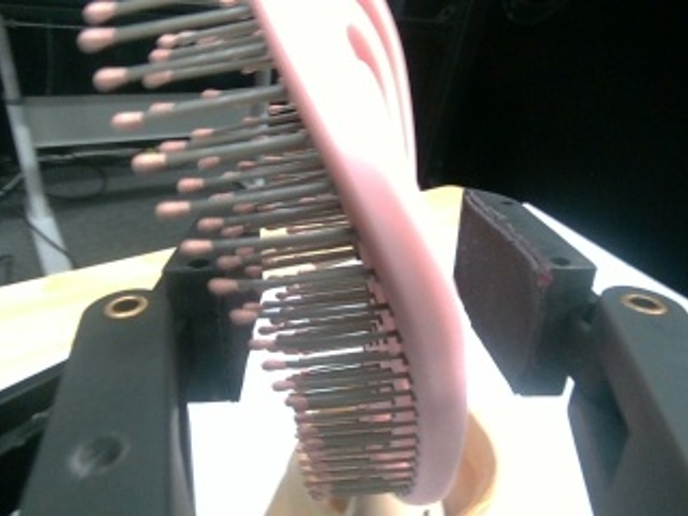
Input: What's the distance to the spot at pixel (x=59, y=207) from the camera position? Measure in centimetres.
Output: I'd estimate 149.9 cm.
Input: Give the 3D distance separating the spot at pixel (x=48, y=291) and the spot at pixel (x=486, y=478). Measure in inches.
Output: About 12.3 in.
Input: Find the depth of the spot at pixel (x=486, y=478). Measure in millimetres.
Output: Roughly 173 mm from the viewpoint.
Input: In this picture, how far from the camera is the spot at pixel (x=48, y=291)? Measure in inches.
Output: Estimated at 12.9 in.
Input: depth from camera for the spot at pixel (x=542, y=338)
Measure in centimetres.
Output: It's about 7.9 cm away.
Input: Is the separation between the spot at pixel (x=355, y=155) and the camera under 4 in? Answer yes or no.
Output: Yes
